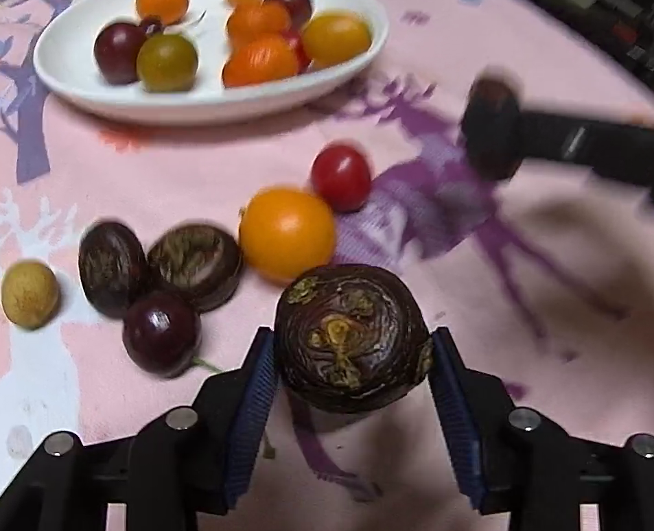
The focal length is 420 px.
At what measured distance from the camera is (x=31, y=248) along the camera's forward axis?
163 mm

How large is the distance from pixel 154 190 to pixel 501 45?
338mm

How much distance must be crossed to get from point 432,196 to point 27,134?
24.3 cm

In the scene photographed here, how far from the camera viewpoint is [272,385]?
114 mm

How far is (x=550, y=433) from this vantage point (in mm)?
68

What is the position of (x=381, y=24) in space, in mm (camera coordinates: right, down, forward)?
(37, -167, 258)

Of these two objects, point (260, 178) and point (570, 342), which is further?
point (260, 178)

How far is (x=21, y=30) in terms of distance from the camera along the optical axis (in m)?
0.27

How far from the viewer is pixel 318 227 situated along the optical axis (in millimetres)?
157

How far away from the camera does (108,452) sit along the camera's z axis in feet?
0.24

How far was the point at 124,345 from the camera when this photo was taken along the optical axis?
0.443ft

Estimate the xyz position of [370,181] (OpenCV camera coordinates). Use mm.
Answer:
(20, -39, 192)

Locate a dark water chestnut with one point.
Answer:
(351, 337)

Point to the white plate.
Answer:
(203, 41)

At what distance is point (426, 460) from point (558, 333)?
3.50 inches

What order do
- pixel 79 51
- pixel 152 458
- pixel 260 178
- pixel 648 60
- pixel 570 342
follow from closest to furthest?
pixel 152 458
pixel 570 342
pixel 260 178
pixel 79 51
pixel 648 60

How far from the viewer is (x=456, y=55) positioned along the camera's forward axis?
0.31 meters

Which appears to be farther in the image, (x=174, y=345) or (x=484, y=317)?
(x=484, y=317)

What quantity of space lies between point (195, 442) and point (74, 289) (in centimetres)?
11.8
